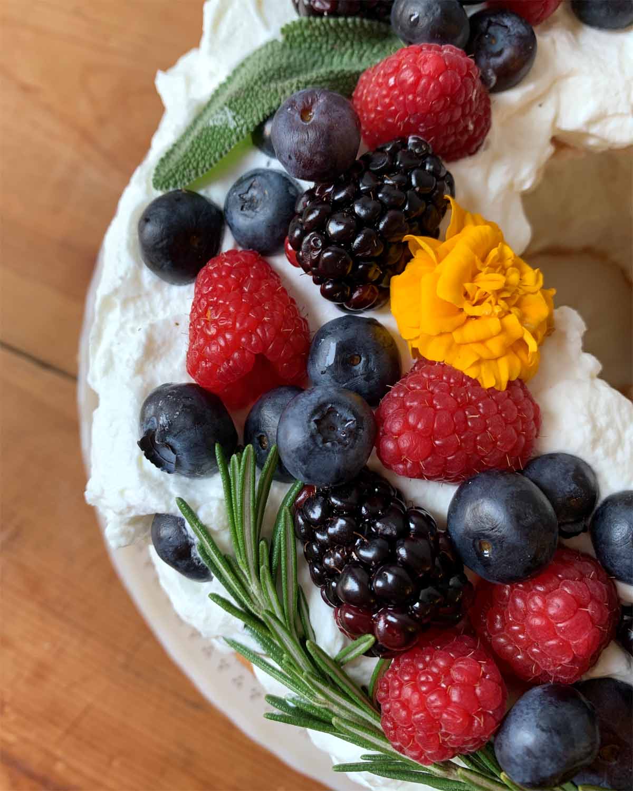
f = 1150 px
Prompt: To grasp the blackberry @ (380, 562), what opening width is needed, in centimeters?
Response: Maybe 1.8cm.

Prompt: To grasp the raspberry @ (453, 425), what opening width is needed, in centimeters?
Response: Maybe 1.5cm.

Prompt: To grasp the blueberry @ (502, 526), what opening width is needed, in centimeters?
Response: Maybe 1.6cm.

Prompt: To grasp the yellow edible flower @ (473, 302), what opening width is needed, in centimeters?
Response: Maybe 2.6cm.

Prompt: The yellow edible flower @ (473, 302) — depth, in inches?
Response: About 6.3in.

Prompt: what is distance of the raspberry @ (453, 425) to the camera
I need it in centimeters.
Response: 15.7cm from the camera.

